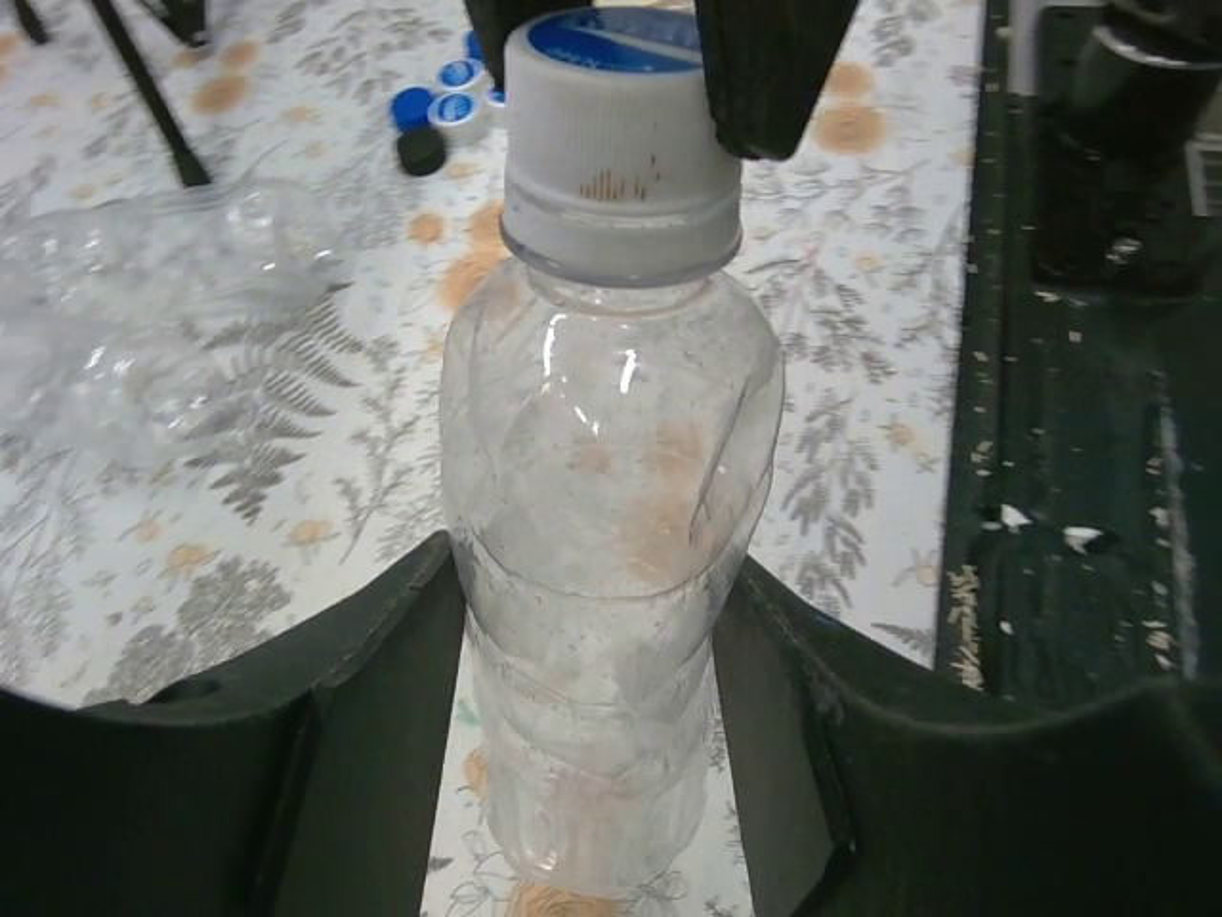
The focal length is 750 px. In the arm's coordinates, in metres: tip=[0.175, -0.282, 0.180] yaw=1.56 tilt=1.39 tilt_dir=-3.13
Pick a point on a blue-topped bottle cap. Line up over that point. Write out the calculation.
Blue-topped bottle cap: pixel (409, 109)
Where the gripper would land: (589, 556)
Error right in the picture ≈ -0.129 m
Error up in the picture ≈ 0.345 m
Picture right, in the arm's axes = (cos(yaw), sin(yaw)) = (cos(1.56), sin(1.56)) = (0.011, 1.000)
Picture up, in the arm's axes = (-sin(yaw), cos(yaw)) = (-1.000, 0.011)
Move = error right * picture right + error up * picture up = -0.129 * (0.011, 1.000) + 0.345 * (-1.000, 0.011) = (-0.346, -0.125) m
Target = tip + move = (0.175, -0.282) + (-0.346, -0.125) = (-0.171, -0.407) m
Length of the move = sqrt((-0.346)^2 + (-0.125)^2) = 0.368 m
Lined up already (within 0.02 m)? 0.368 >= 0.02, so no
